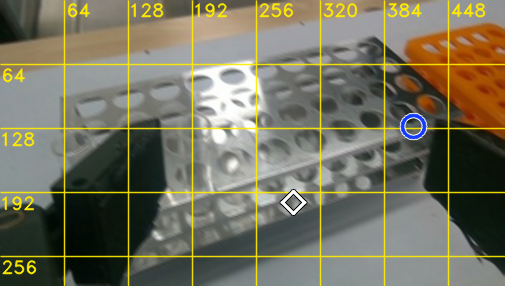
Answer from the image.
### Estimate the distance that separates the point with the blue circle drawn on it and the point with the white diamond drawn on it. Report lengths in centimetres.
That's roughly 9.3 cm.

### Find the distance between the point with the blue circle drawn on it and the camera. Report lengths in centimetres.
It's about 20.0 cm away.

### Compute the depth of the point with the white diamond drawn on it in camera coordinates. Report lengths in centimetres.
22.4 cm, roughly.

